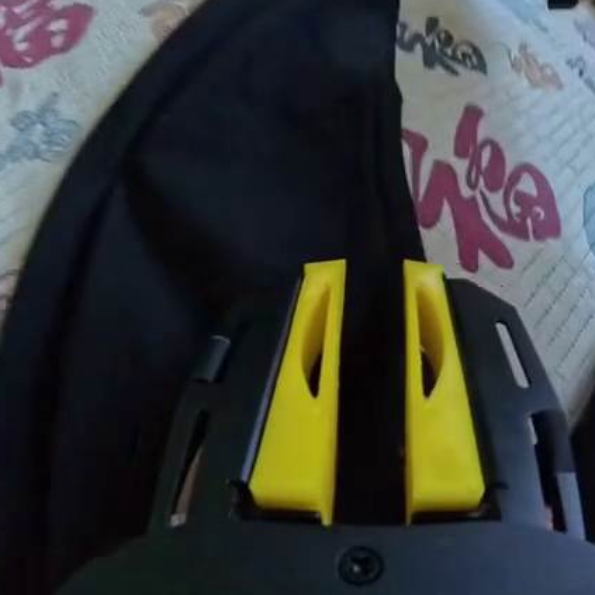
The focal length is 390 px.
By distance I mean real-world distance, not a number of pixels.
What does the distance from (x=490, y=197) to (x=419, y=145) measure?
0.177ft

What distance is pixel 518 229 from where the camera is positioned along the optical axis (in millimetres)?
209

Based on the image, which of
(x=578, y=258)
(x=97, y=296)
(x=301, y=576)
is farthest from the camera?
(x=578, y=258)

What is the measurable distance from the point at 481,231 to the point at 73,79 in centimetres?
26.7

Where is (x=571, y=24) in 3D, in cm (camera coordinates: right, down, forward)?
(32.7, -33.6, 32.9)

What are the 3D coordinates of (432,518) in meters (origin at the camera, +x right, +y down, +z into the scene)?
(0.022, 0.040, 0.062)

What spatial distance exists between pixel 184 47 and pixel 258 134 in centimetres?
8.8

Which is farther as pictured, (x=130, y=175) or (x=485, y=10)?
(x=485, y=10)

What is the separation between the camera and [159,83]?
21.0 centimetres

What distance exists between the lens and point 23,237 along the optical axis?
0.571ft

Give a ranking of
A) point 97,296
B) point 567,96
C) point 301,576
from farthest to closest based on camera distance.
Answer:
point 567,96 > point 97,296 > point 301,576

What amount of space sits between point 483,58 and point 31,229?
0.337m

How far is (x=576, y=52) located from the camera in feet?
0.991

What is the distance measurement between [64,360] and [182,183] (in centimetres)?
10.1

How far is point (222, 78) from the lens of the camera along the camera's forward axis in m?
0.214

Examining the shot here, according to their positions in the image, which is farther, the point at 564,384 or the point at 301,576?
the point at 564,384

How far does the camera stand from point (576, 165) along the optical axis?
23.7cm

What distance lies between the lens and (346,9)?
0.250 meters

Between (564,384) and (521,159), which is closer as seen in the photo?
(564,384)

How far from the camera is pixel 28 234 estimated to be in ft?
0.575

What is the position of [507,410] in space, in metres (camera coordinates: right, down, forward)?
(0.041, 0.024, 0.071)

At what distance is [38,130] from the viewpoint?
192 mm

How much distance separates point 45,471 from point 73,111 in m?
0.187
